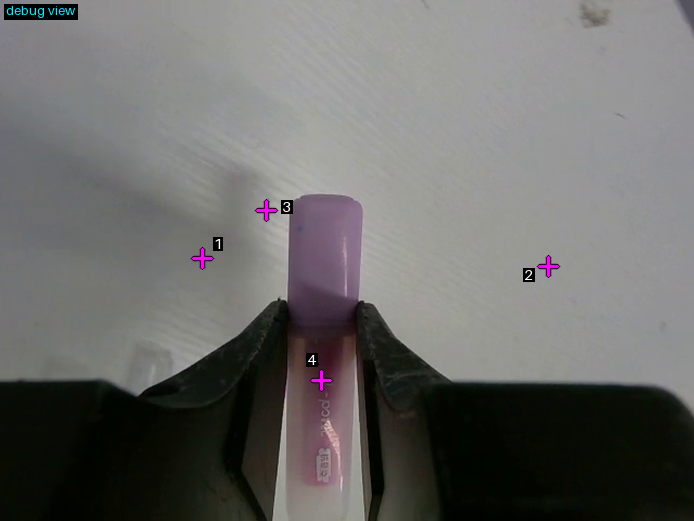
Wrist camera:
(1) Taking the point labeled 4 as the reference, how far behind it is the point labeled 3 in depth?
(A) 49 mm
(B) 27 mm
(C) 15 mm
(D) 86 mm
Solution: A
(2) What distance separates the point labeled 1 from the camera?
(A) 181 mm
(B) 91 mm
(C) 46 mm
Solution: A
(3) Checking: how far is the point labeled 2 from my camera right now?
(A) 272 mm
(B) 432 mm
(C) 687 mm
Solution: A
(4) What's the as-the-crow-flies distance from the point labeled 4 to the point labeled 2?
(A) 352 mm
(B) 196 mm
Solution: B
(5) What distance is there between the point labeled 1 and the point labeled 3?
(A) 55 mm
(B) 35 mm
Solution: B
